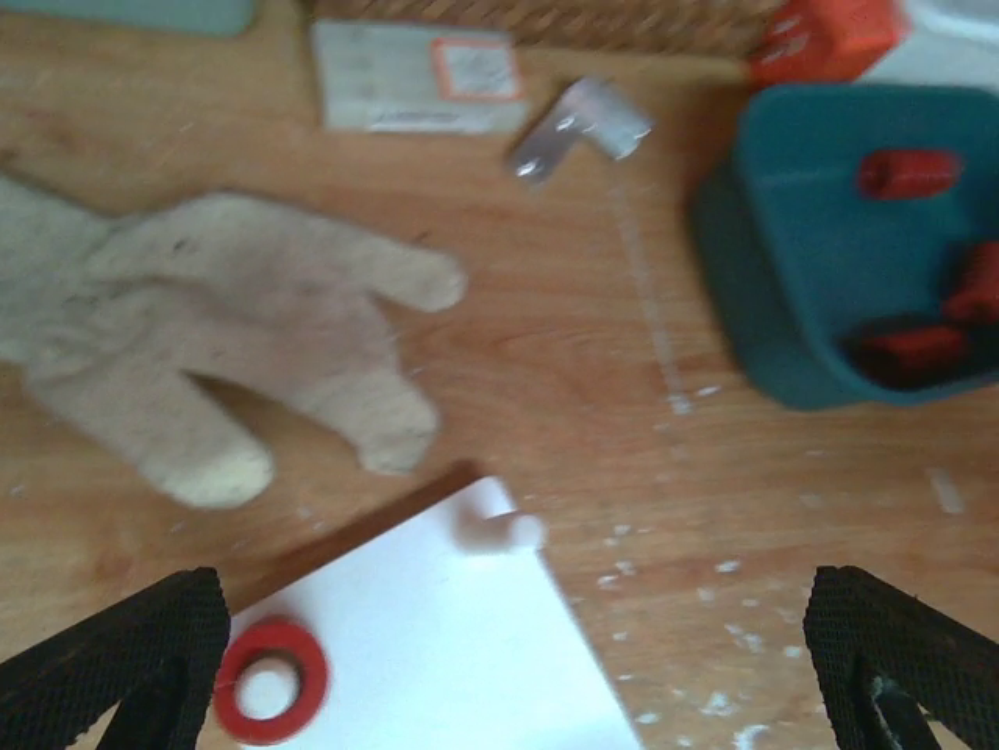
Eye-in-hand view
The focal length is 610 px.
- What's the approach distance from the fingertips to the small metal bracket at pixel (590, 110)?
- 28cm
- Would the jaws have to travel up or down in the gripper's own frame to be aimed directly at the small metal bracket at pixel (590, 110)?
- up
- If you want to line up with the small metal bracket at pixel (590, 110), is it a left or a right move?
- right
